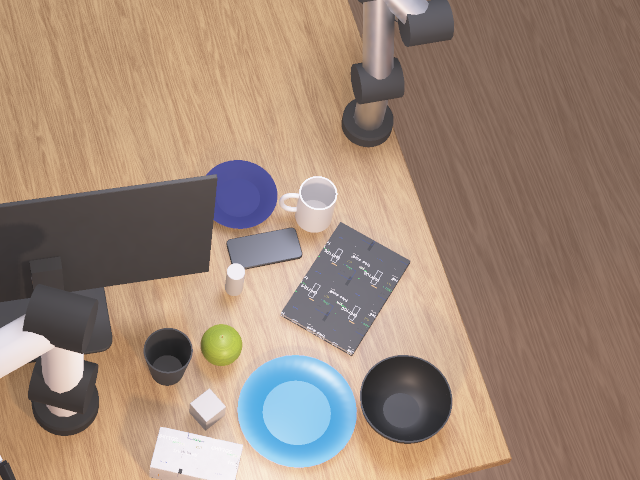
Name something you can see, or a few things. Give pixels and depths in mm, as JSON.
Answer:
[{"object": "phone", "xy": [265, 248], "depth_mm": 3398}, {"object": "plate", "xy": [243, 194], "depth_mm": 3452}]

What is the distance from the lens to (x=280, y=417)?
324.7 cm

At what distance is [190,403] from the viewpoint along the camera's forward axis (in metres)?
3.194

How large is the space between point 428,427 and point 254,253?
0.492 meters

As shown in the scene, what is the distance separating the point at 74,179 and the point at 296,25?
0.598m

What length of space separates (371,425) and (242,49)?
0.898 m

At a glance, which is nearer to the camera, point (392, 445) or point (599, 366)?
point (392, 445)

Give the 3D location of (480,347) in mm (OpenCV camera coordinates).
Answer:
(402, 269, 4274)

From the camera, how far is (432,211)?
14.544 ft

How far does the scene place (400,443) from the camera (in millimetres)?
3251

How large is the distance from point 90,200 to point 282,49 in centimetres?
86.6

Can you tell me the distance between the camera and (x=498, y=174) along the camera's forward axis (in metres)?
4.502

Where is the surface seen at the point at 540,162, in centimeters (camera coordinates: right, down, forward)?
(58.5, -20.6, 453.1)

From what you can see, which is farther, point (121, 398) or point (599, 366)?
point (599, 366)

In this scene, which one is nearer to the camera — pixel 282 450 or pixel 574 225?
pixel 282 450

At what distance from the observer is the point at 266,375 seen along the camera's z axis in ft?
10.739

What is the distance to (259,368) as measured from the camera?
128.92 inches

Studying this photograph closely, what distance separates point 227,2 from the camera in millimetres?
3659
